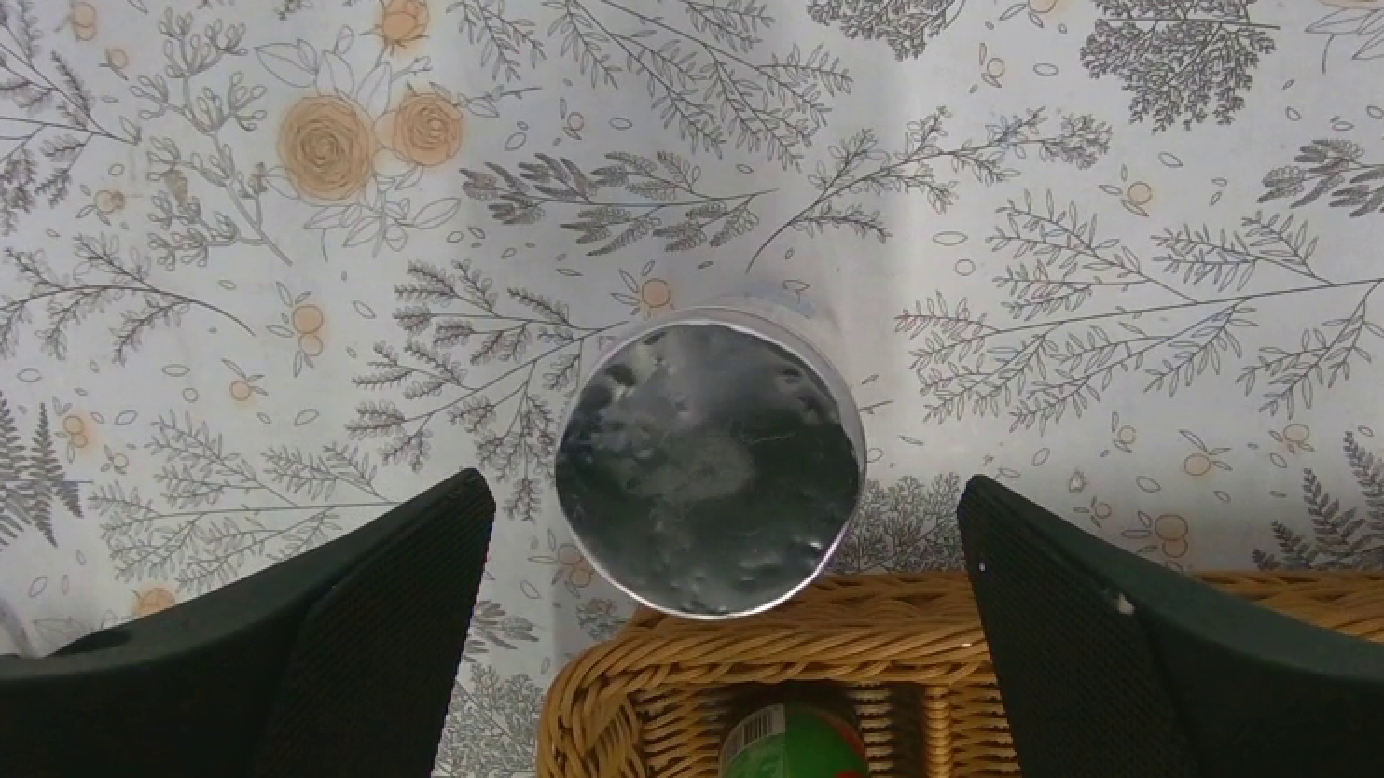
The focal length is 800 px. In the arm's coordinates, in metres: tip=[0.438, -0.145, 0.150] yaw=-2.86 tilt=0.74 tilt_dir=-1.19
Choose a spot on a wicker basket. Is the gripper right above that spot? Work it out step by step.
Wicker basket: at (881, 635)
Where the gripper would land: (727, 484)
Error right in the image ≈ 0.037 m
Error up in the image ≈ -0.067 m
Image right, in the arm's axes = (cos(yaw), sin(yaw)) = (cos(-2.86), sin(-2.86)) = (-0.961, -0.278)
Image up, in the arm's axes = (-sin(yaw), cos(yaw)) = (0.278, -0.961)
Move = error right × image right + error up × image up = 0.037 × (-0.961, -0.278) + (-0.067) × (0.278, -0.961) = (-0.054, 0.054) m
Goal = tip + move = (0.438, -0.145) + (-0.054, 0.054) = (0.384, -0.091) m
Distance to move = √((-0.054)² + 0.054²) = 0.076 m
Lined up (within 0.02 m)? 0.076 ≥ 0.02, so no
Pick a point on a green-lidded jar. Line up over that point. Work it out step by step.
Green-lidded jar: at (791, 758)
Where the gripper would land: (727, 484)
Error right in the image ≈ 0.011 m
Error up in the image ≈ -0.113 m
Image right, in the arm's axes = (cos(yaw), sin(yaw)) = (cos(-2.86), sin(-2.86)) = (-0.961, -0.278)
Image up, in the arm's axes = (-sin(yaw), cos(yaw)) = (0.278, -0.961)
Move = error right × image right + error up × image up = 0.011 × (-0.961, -0.278) + (-0.113) × (0.278, -0.961) = (-0.042, 0.106) m
Goal = tip + move = (0.438, -0.145) + (-0.042, 0.106) = (0.396, -0.039) m
Distance to move = √((-0.042)² + 0.106²) = 0.114 m
Lined up already (within 0.02 m)? 0.114 ≥ 0.02, so no
